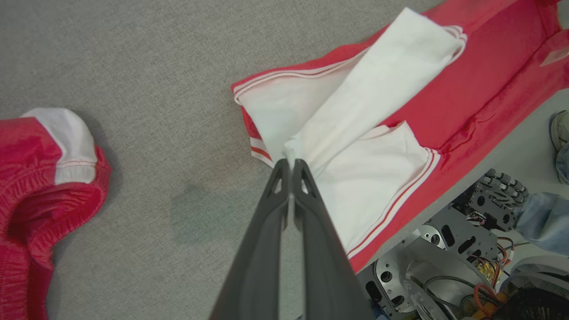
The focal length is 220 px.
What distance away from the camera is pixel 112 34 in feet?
0.549

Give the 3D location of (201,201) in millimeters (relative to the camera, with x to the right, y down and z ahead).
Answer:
(-74, 36, 194)

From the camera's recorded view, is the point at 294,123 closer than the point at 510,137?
Yes

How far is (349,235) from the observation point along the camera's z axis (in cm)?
22.5

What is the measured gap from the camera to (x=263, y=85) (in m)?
0.188

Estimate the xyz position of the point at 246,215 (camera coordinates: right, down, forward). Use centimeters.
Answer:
(-3.6, 5.2, 20.5)

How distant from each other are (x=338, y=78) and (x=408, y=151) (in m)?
0.103

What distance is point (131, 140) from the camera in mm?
176

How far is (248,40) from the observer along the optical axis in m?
0.187

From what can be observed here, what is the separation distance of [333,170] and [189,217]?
13.9 centimetres

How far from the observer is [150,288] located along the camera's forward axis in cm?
19.6

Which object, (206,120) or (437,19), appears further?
(437,19)

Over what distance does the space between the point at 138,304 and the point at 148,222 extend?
0.080 metres

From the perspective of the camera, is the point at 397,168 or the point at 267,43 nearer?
the point at 267,43

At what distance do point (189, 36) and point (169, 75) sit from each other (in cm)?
3.7

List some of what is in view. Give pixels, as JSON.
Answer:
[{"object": "garment", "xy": [369, 84]}]

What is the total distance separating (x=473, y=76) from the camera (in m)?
0.232

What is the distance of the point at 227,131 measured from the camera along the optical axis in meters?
0.191
